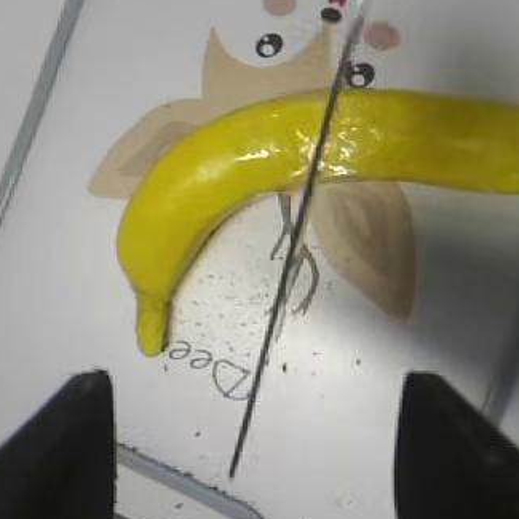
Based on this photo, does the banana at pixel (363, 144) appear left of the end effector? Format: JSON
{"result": false}
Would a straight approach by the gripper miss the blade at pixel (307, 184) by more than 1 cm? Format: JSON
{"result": true}
